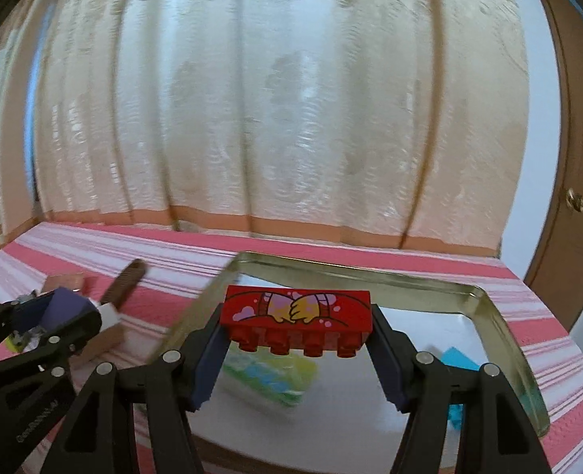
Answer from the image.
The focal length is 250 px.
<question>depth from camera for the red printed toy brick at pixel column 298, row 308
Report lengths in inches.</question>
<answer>3.8in.</answer>
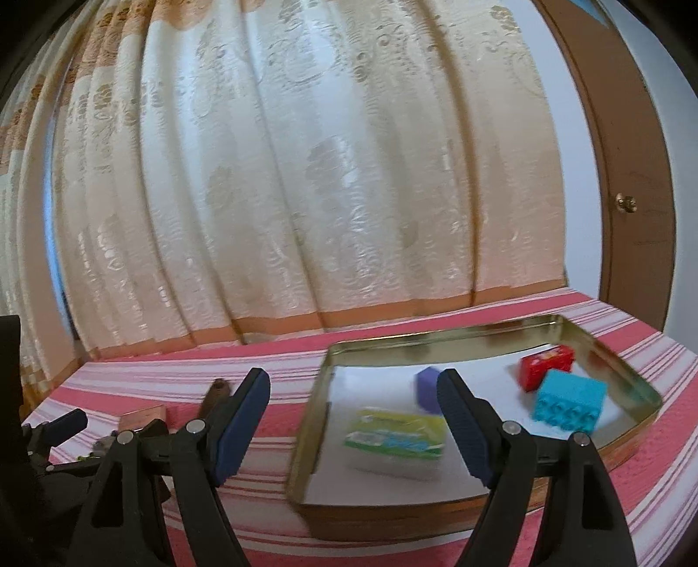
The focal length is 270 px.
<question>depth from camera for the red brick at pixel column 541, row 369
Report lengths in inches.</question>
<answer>8.0in.</answer>
